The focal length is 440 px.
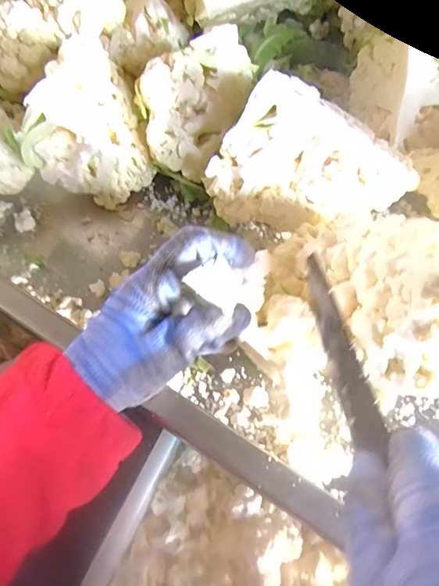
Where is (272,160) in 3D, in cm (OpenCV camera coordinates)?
(4.3, -10.8, 35.7)

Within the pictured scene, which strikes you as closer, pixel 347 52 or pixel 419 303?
pixel 419 303

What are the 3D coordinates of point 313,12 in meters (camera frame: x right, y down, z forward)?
(0.108, -0.322, 0.504)

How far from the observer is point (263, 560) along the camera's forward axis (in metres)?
0.381

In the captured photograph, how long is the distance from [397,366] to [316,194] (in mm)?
164

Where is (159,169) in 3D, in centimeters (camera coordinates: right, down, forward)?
(-5.4, -11.2, 39.9)

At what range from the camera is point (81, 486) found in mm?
236

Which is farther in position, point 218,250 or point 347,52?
point 347,52

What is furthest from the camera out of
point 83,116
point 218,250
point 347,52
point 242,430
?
point 347,52

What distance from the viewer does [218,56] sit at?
0.367 metres

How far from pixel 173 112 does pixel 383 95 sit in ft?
0.636

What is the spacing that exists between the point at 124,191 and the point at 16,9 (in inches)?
7.30

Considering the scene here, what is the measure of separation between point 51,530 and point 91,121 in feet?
0.985

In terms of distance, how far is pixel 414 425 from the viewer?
33.2 cm

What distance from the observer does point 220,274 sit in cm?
25.1

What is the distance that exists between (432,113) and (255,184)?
18.0 centimetres

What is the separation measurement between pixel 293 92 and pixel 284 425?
24.9cm

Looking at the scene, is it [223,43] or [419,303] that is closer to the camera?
[419,303]

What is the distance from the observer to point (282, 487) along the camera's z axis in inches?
10.35

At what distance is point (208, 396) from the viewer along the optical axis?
1.105 ft

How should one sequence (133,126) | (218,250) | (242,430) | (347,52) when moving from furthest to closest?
(347,52) > (133,126) > (242,430) > (218,250)

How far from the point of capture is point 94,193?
399 mm

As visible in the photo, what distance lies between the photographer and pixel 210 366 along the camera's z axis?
1.138ft
